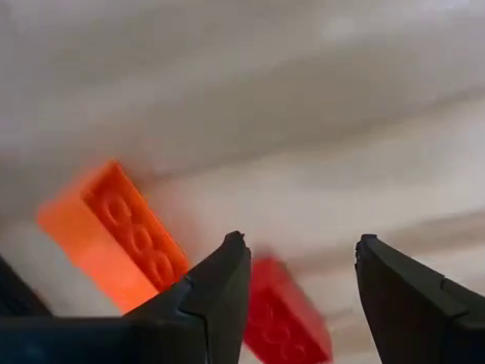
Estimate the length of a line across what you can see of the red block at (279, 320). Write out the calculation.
Real size: about 3.7 cm
Edge pixels: (247, 345), (307, 300)
Size in pixels = sqrt((307 - 247)^2 + (345 - 300)^2) = 75 px
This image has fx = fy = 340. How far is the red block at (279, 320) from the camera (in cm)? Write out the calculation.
Distance from the camera = focal length * real size / size in pixels = 340 * 3.7 / 75 = 16.8 cm
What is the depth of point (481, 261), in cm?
17.5
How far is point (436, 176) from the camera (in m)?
0.148
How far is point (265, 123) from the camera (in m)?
0.134
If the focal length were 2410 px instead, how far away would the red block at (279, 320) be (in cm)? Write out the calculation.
Distance from the camera = focal length * real size / size in pixels = 2410 * 3.7 / 75 = 118.9 cm
